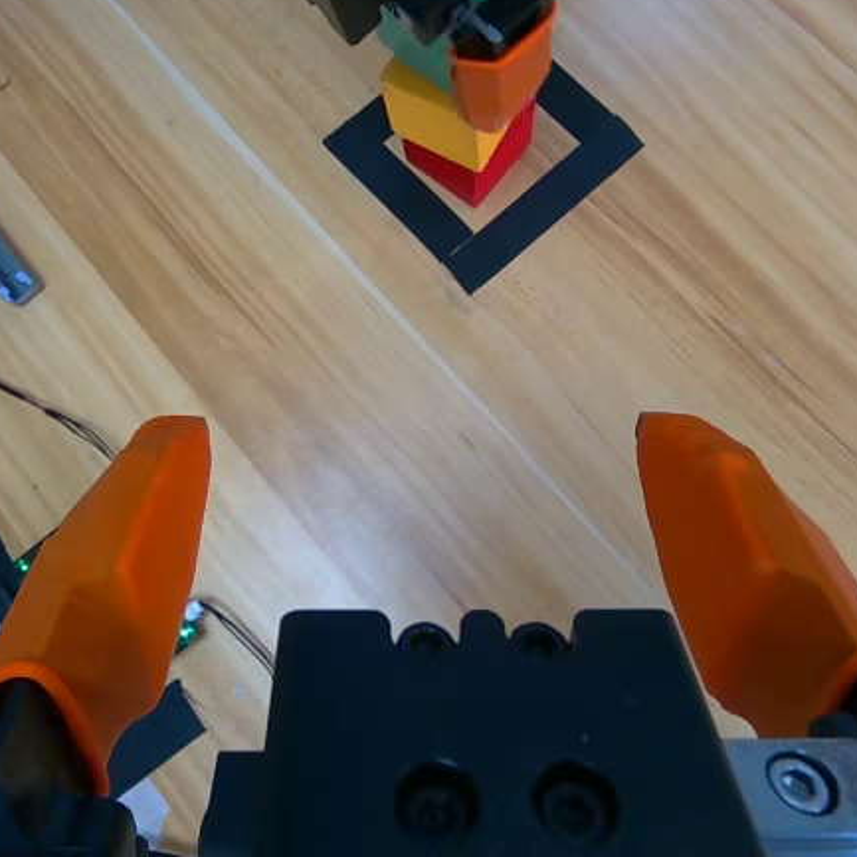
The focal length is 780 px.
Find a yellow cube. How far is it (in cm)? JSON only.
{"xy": [426, 115], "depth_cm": 28.5}
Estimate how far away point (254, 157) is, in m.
0.362
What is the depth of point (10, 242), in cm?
36.9
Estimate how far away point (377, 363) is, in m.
0.339
